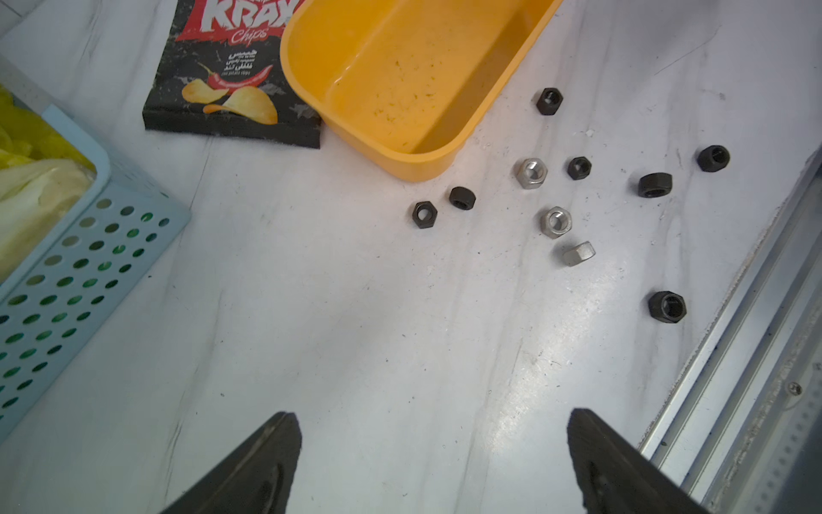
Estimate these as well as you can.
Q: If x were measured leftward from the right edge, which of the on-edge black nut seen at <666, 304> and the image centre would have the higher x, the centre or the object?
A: the centre
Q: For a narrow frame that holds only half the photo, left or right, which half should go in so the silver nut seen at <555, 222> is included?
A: right
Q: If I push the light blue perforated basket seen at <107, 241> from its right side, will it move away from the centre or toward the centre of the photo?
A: away from the centre
